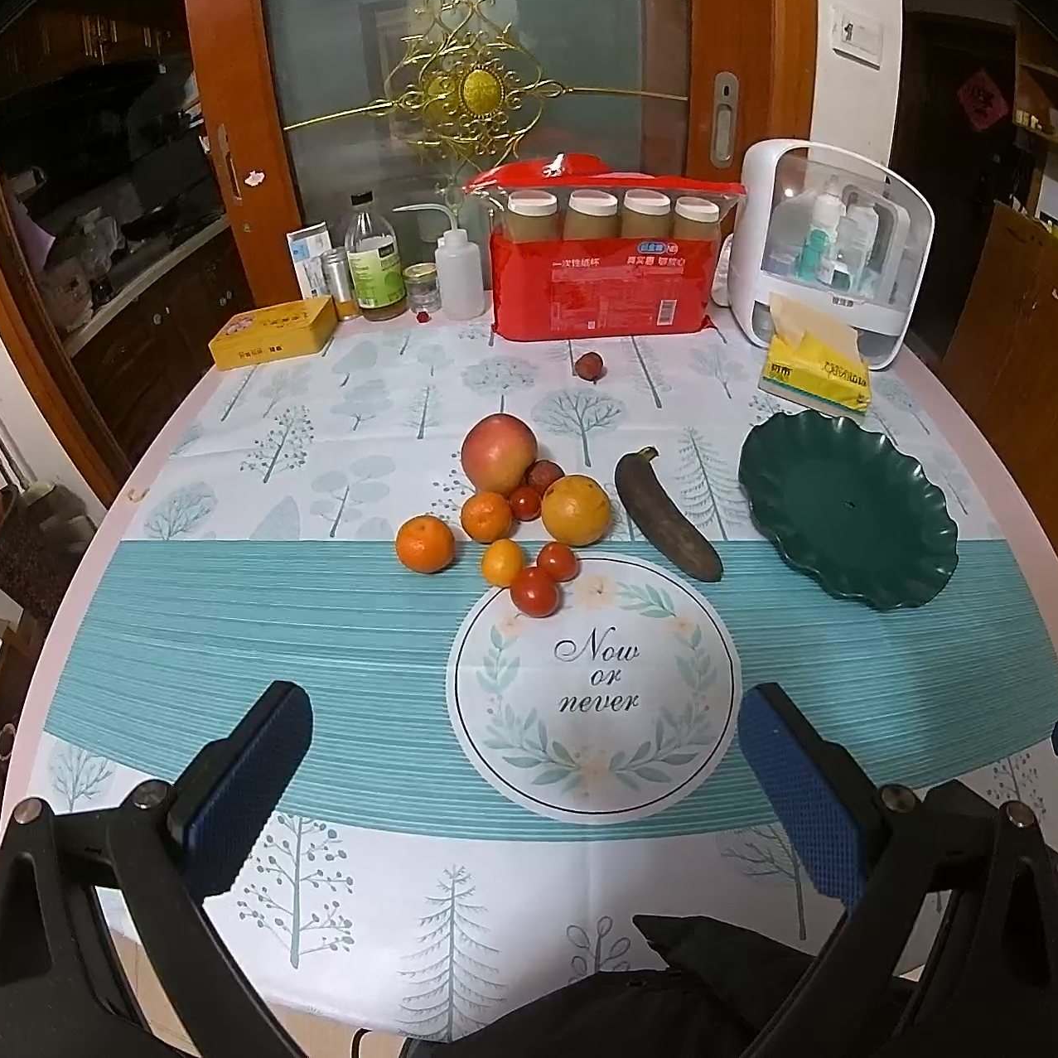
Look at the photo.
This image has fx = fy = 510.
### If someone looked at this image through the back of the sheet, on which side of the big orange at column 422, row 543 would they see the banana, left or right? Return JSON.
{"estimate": "left"}

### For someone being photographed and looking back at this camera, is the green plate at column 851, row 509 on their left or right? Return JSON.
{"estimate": "left"}

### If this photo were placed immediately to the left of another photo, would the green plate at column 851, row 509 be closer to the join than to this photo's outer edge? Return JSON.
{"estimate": "yes"}

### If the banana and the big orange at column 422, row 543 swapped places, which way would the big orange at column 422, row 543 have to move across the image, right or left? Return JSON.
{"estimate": "right"}

